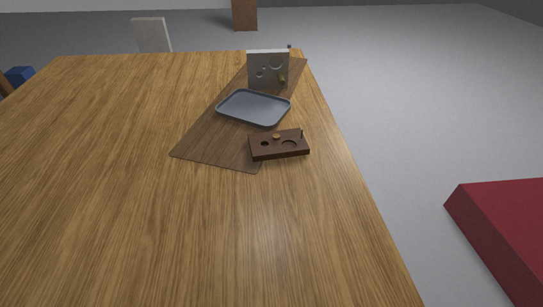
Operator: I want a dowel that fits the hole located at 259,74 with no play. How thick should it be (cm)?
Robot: Approx. 2.1 cm.
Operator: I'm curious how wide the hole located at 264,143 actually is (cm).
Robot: Approx. 2.0 cm.
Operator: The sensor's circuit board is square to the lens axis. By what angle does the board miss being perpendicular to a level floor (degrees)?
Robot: Approx. 43°.
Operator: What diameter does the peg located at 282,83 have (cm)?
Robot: Approx. 1.9 cm.
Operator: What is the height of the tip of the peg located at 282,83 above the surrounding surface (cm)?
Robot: Approx. 5.4 cm.
